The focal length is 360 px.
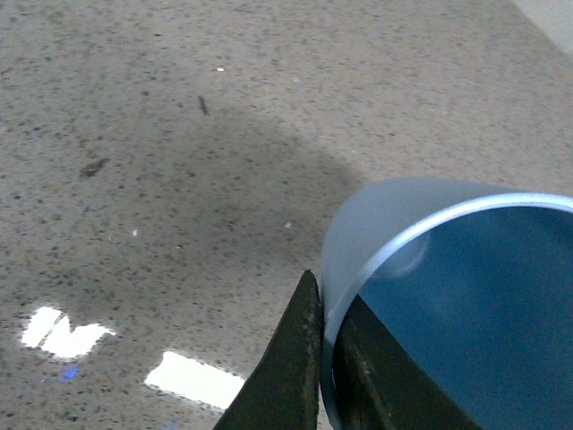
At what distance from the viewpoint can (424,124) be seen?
0.870ft

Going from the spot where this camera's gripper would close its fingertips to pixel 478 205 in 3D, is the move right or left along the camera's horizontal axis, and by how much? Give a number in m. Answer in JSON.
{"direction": "right", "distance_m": 0.027}

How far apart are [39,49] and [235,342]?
179mm

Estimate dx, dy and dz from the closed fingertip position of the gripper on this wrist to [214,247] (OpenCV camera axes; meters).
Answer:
(-0.050, -0.003, 0.095)

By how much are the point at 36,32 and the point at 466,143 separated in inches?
11.32

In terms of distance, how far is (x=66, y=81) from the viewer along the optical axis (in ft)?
0.58

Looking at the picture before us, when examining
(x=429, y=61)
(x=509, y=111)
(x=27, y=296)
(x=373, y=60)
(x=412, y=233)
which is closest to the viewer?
(x=412, y=233)

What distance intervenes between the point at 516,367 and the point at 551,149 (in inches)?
11.16

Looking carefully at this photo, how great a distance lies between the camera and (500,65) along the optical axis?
30.5cm

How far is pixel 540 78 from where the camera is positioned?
324 mm

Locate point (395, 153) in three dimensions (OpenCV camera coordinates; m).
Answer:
(0.077, -0.047, 0.252)

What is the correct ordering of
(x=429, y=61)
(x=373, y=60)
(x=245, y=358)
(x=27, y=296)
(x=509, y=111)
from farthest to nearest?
(x=509, y=111) > (x=429, y=61) > (x=373, y=60) > (x=245, y=358) > (x=27, y=296)

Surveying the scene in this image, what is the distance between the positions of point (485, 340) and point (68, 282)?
182mm

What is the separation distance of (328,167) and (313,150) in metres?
0.01

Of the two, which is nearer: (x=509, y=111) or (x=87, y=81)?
(x=87, y=81)

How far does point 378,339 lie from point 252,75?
186 millimetres

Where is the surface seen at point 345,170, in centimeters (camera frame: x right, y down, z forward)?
(3.9, -3.3, 23.5)

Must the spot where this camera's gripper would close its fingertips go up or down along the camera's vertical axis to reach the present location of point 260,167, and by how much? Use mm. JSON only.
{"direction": "up", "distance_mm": 50}

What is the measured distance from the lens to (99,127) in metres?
0.18

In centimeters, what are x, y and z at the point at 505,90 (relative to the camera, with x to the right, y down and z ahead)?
(18.9, -11.1, 30.4)

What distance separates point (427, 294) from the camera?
6.18 inches

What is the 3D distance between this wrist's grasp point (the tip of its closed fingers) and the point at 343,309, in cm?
2.6

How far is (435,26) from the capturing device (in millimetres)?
280

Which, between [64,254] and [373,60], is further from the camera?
[373,60]

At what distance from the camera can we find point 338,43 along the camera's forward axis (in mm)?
243

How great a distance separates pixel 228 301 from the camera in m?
0.20

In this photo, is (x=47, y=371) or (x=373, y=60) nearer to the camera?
(x=47, y=371)
